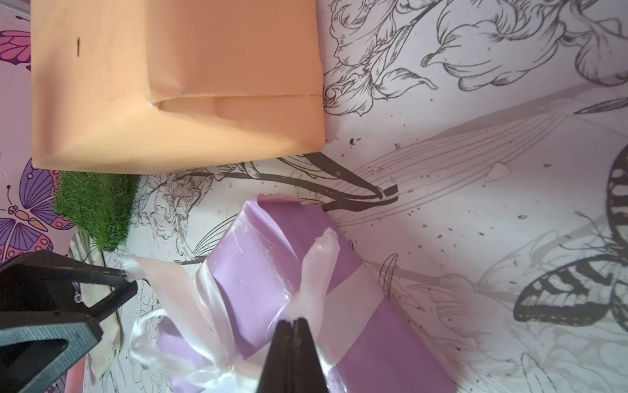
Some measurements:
**From where this photo was taken, how far away is the spot at (x=470, y=328)? Round it.**
The range from the camera to the spot at (x=470, y=328) is 16 cm.

**From the camera, how far is the spot at (x=549, y=317)? Round it.**
Relative to the camera, the spot at (x=549, y=317) sits at a depth of 14 cm.

**What's the camera depth reading for the spot at (x=266, y=258)? Round it.**
The estimated depth of the spot at (x=266, y=258) from the camera is 13 cm.

**which of the spot at (x=77, y=204) and the spot at (x=578, y=174) does the camera see from farther away**
Of the pair the spot at (x=77, y=204) and the spot at (x=578, y=174), the one farther out is the spot at (x=77, y=204).

